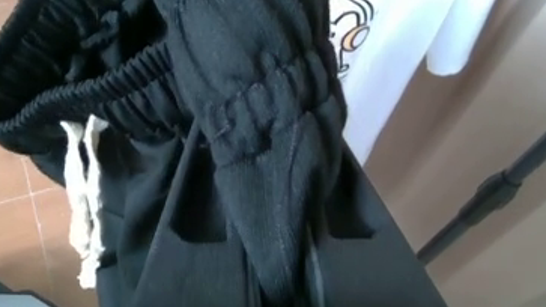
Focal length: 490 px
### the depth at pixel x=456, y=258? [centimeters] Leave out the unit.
115

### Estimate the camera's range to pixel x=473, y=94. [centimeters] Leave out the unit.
94

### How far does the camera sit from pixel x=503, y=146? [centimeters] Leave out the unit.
93

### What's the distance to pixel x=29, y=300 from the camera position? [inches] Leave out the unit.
38

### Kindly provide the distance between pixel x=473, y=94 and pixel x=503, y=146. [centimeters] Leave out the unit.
11

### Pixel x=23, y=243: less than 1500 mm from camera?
Yep

